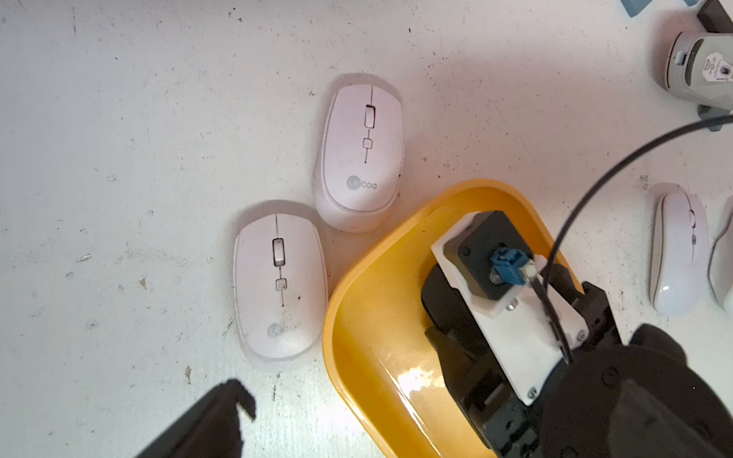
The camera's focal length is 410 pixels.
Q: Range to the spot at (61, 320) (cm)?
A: 28.5 centimetres
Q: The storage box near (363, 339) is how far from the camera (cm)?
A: 32.1 centimetres
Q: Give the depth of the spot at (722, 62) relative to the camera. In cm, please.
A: 32.0 centimetres
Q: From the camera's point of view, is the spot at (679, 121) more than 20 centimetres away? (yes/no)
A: yes
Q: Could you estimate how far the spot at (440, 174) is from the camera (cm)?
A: 32.1 centimetres
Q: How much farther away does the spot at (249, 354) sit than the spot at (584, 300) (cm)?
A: 7.5 centimetres
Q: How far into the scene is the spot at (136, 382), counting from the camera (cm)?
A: 29.6 centimetres
